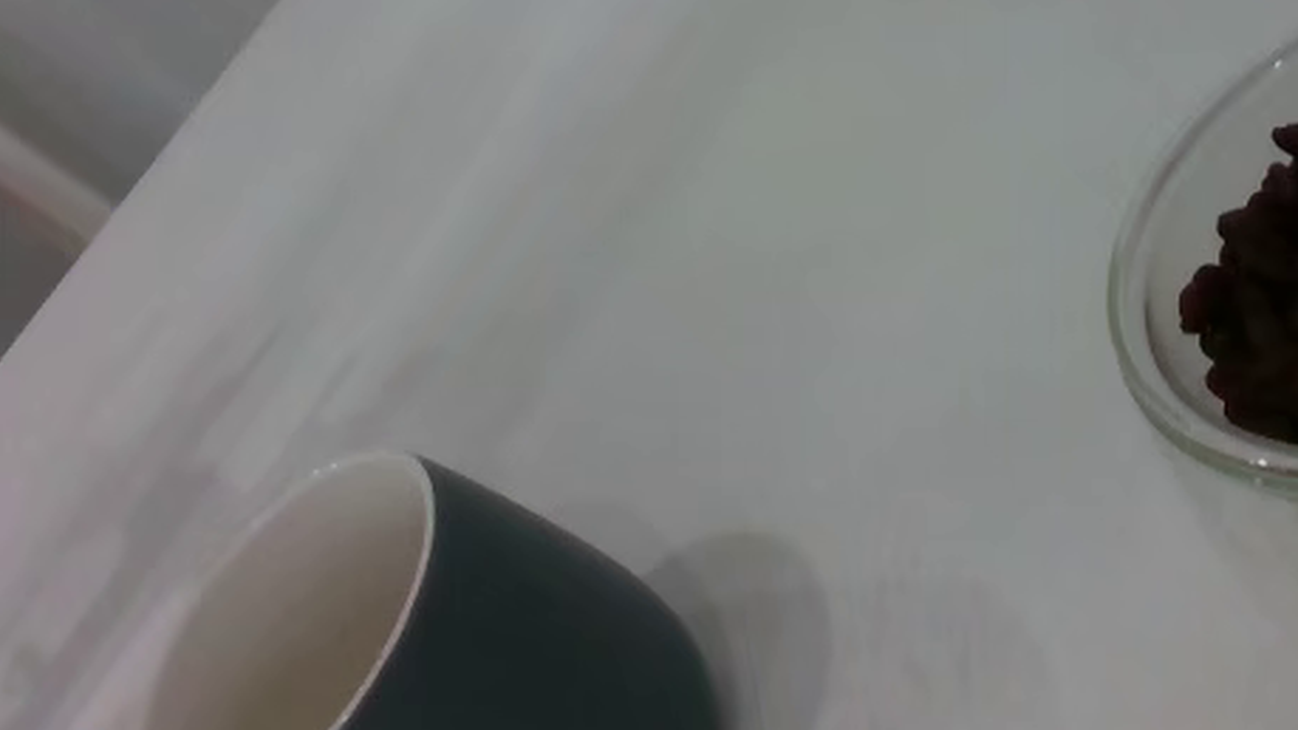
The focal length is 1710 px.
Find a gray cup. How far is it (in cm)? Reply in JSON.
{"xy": [419, 686], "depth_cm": 28.4}
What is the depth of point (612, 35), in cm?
59.7
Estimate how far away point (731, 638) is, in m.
0.374
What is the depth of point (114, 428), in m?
0.659
